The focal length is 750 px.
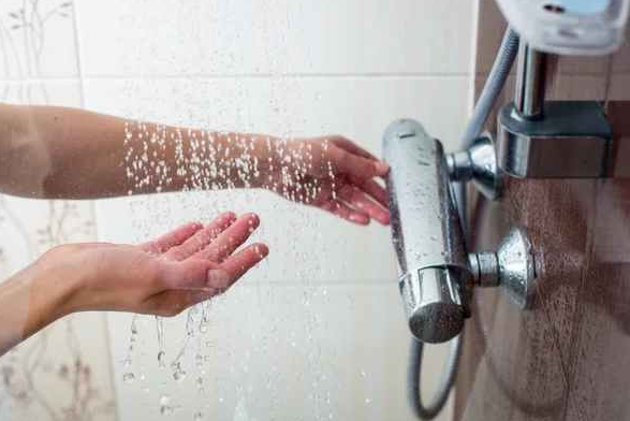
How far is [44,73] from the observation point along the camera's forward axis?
771mm

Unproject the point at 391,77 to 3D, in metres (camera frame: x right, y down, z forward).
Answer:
(0.08, -0.14, 0.81)

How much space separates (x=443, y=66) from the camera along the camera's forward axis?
2.66 ft

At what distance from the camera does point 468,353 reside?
2.57ft

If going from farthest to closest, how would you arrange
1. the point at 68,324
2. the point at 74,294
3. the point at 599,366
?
the point at 68,324
the point at 74,294
the point at 599,366

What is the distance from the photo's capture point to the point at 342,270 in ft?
2.79

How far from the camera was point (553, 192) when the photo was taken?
0.53m

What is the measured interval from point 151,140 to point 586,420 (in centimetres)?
45

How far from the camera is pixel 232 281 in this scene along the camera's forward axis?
698mm

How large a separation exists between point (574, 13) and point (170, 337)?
52 cm

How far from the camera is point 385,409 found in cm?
87

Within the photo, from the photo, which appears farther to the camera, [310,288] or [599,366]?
[310,288]

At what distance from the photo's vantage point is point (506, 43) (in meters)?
0.56

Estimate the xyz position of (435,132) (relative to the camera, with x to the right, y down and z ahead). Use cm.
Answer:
(13, -9, 83)

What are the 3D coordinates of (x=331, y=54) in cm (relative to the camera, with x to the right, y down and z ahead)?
(2, -16, 79)

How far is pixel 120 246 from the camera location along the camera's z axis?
65 cm

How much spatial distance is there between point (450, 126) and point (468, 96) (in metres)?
0.04

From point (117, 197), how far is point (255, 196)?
0.14m

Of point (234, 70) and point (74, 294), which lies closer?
point (74, 294)

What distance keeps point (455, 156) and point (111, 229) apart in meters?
0.34

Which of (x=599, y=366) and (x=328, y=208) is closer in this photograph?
(x=599, y=366)

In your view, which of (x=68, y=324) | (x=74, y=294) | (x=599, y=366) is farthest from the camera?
(x=68, y=324)

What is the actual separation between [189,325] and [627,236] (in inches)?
17.6
